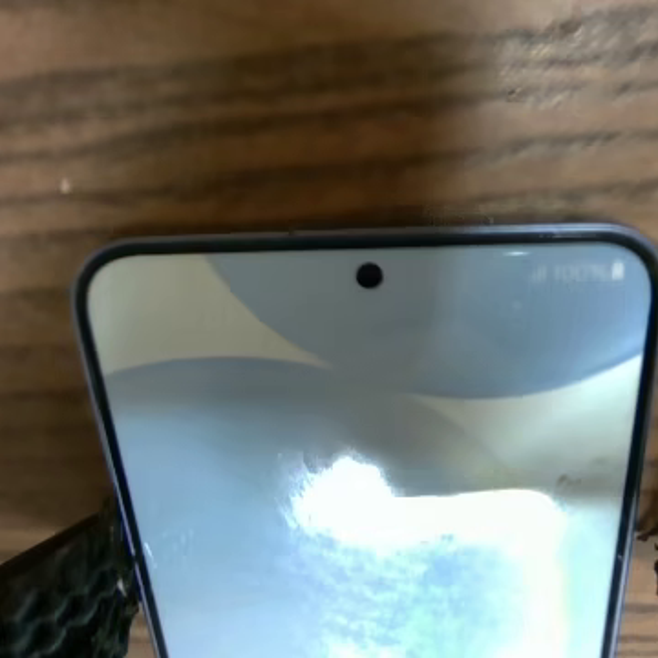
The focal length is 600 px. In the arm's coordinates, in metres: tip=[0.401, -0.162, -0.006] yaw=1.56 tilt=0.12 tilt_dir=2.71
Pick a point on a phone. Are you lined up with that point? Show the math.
Phone: at (371, 390)
Where the gripper would land: (401, 539)
Error right in the image ≈ -0.004 m
Error up in the image ≈ 0.029 m
Image right, in the arm's axes = (cos(yaw), sin(yaw)) = (cos(1.56), sin(1.56)) = (0.011, 1.000)
Image up, in the arm's axes = (-sin(yaw), cos(yaw)) = (-1.000, 0.011)
Move = error right * image right + error up * image up = -0.004 * (0.011, 1.000) + 0.029 * (-1.000, 0.011) = (-0.029, -0.004) m
New position = tip + move = (0.401, -0.162) + (-0.029, -0.004) = (0.372, -0.166) m
Length of the move = sqrt((-0.029)^2 + (-0.004)^2) = 0.029 m
Lined up (within 0.02 m)? 0.029 >= 0.02, so no
